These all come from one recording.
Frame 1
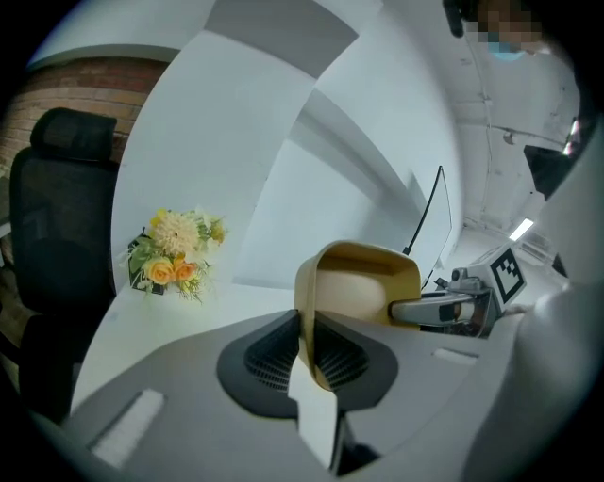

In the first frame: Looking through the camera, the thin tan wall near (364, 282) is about 14.7 cm away.
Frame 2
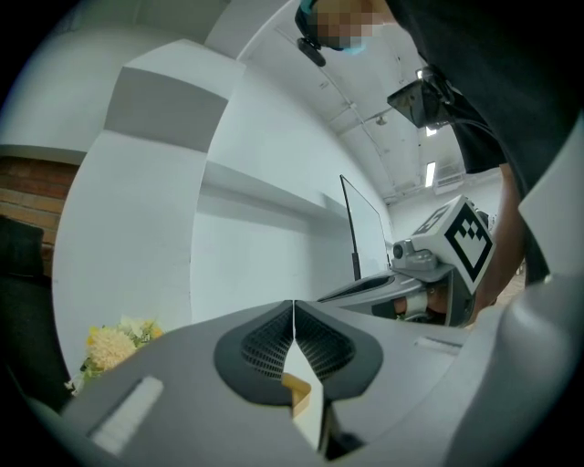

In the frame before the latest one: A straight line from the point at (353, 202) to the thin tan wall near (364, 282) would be 71.2 cm long.
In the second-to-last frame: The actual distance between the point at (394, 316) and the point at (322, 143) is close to 67.6 cm.
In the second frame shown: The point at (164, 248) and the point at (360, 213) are 120.4 cm apart.
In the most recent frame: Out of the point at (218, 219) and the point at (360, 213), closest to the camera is the point at (218, 219).
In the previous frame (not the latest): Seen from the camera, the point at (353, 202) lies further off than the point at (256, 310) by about 38.6 cm.
